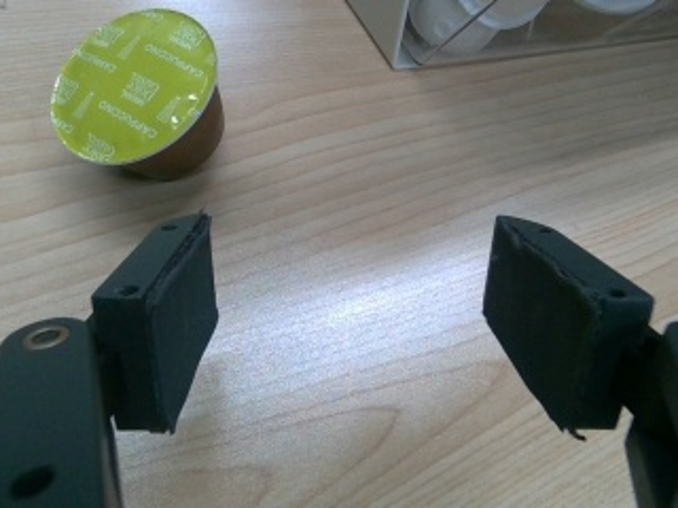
Operator: How much distance separates the camera from the capsule at pixel (x=136, y=94)? No need to be exact.
Robot: I'd estimate 13 cm.
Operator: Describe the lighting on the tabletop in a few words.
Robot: Bright, with a glare spot near the centre.
Operator: Does pixel (x=263, y=481) lie beyond 6 cm of the camera? True or false?
Robot: true
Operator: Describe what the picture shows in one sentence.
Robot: A dark two-fingered gripper is open above a light wood-grain surface, with a green-lidded brown cappuccino capsule at the upper left and part of a container holding white rounded items at the upper right.
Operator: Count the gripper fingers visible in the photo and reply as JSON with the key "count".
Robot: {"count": 2}
